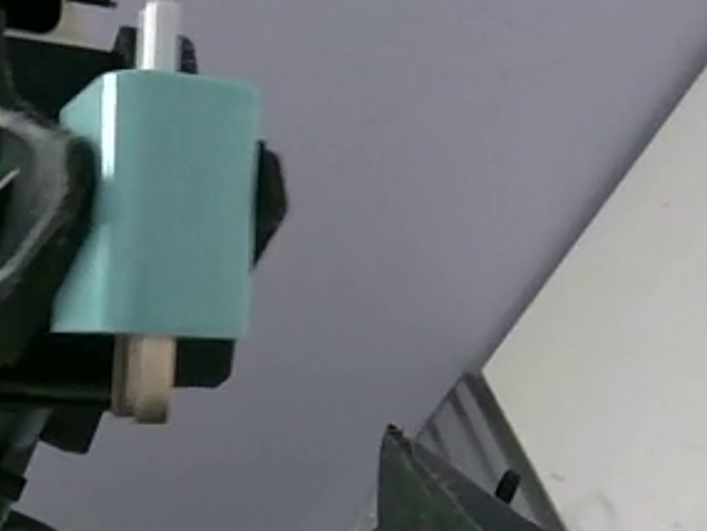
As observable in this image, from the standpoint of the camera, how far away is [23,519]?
0.56 metres

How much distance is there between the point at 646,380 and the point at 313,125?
0.27m

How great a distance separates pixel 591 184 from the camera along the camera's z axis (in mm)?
727

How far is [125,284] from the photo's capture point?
0.16m

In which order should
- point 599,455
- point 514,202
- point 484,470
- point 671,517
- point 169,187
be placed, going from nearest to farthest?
point 169,187, point 671,517, point 599,455, point 484,470, point 514,202

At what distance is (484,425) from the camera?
70.8 cm

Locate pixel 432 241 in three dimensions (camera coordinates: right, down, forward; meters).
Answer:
(0.055, -0.016, 0.725)

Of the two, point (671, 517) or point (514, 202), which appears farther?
point (514, 202)

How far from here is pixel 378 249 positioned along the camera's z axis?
0.72 meters

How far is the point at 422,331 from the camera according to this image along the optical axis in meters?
0.75

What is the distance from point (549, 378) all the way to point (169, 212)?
547 mm

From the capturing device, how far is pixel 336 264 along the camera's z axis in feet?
2.37

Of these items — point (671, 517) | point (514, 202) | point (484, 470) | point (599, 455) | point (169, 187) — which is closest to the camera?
point (169, 187)

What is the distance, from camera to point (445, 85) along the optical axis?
685mm

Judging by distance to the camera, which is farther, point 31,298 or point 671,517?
point 671,517

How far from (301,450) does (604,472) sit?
27.3 centimetres

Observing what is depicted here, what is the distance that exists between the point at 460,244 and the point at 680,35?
197 mm

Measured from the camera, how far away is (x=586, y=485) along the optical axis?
0.58m

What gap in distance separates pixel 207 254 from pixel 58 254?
0.03 meters

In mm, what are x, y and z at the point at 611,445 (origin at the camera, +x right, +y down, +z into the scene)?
(145, 104, 580)

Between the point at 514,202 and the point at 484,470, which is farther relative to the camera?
the point at 514,202

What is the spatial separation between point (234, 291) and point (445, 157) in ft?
1.81

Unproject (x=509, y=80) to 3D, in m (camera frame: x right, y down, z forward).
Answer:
(0.102, -0.123, 0.691)
